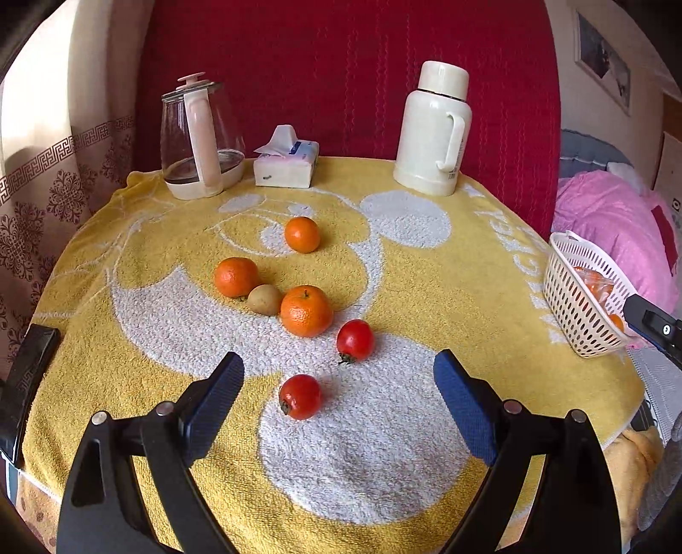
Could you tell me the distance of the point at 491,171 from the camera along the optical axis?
2.667 feet

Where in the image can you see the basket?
[575, 298]

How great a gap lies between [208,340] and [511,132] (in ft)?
3.79

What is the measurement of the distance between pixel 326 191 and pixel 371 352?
0.29 metres

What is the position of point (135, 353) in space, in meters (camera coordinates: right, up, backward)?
(-0.171, -0.061, -0.166)

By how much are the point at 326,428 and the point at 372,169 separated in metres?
0.46

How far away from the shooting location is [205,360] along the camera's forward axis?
17.4 centimetres

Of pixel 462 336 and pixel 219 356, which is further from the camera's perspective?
pixel 462 336

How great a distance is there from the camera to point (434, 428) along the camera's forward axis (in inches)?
5.89

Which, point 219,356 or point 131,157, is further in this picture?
point 131,157

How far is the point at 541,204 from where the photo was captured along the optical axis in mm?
877

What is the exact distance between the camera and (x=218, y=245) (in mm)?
276

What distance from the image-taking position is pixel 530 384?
0.559ft

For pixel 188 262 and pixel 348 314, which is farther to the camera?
pixel 188 262

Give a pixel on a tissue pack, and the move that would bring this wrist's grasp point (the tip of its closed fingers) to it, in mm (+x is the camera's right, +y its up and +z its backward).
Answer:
(285,164), offset (-82, 216, -244)

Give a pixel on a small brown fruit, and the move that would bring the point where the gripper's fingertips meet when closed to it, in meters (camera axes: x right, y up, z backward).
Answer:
(263, 299), offset (-0.059, 0.020, -0.070)

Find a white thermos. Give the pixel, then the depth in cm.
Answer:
[437,131], 35.6 cm

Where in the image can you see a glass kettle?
[197, 140]

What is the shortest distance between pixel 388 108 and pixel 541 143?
71.7 centimetres

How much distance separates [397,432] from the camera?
14.8cm

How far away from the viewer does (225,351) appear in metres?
0.18

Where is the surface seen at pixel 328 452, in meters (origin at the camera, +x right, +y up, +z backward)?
(-0.006, -0.105, -0.136)
